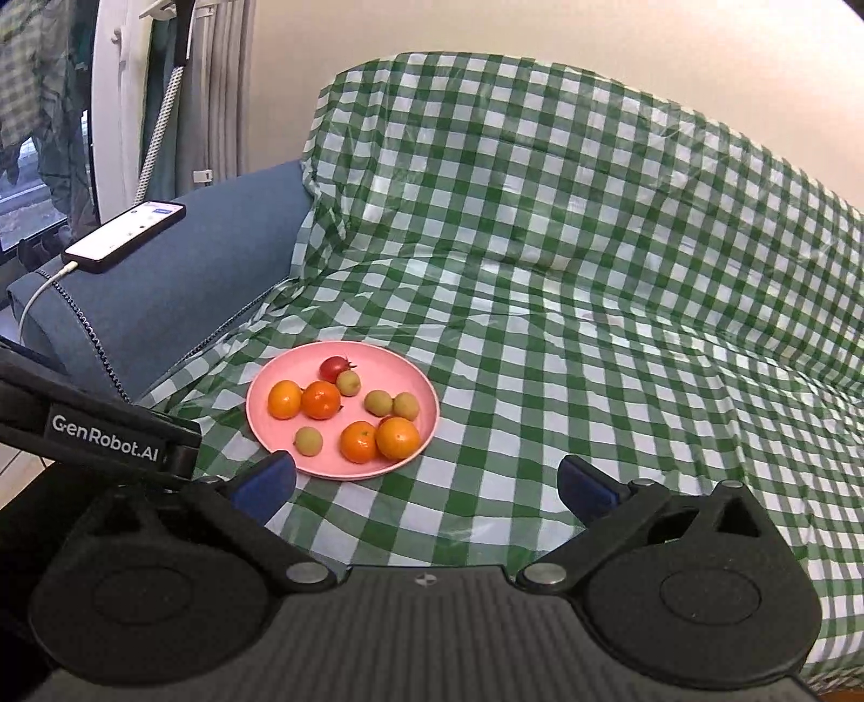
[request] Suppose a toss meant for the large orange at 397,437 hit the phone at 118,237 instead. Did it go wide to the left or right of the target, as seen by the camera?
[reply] Left.
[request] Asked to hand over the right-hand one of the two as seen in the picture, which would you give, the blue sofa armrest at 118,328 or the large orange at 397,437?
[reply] The large orange.
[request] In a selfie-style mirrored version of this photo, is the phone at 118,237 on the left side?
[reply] No.
